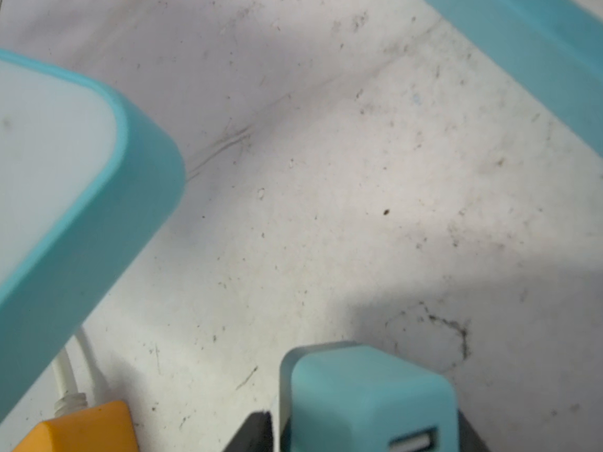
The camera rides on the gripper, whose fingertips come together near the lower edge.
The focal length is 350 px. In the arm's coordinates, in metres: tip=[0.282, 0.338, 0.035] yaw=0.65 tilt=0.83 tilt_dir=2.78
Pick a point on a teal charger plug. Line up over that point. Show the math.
Teal charger plug: pixel (370, 444)
Where the gripper would land: (346, 427)
Offset right in the picture ≈ 0.020 m
Offset up in the picture ≈ 0.006 m, ignoring height (the point only appears below the landing spot because of the viewpoint)
Picture right, in the arm's axes = (cos(yaw), sin(yaw)) = (cos(0.65), sin(0.65)) = (0.796, 0.605)
Picture up, in the arm's axes = (-sin(yaw), cos(yaw)) = (-0.605, 0.796)
Move = offset right · picture right + offset up · picture up = 0.020 · (0.796, 0.605) + 0.006 · (-0.605, 0.796) = (0.012, 0.017) m
Target = tip + move = (0.282, 0.338) + (0.012, 0.017) = (0.294, 0.355) m
Distance to move = √(0.012² + 0.017²) = 0.021 m
Already lined up (within 0.02 m)? 0.021 ≥ 0.02, so no
